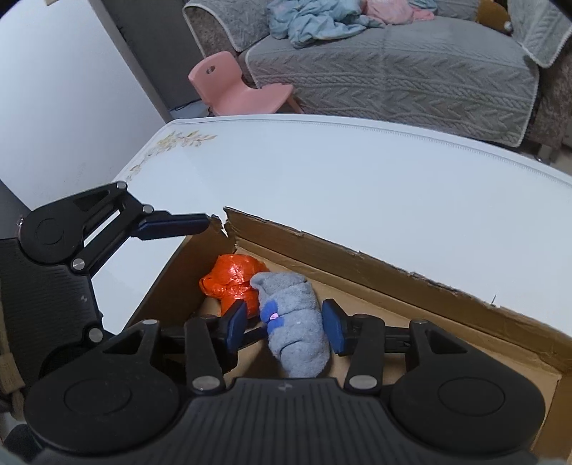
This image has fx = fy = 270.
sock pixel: (297, 322)
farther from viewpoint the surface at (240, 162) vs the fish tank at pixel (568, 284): not in this picture
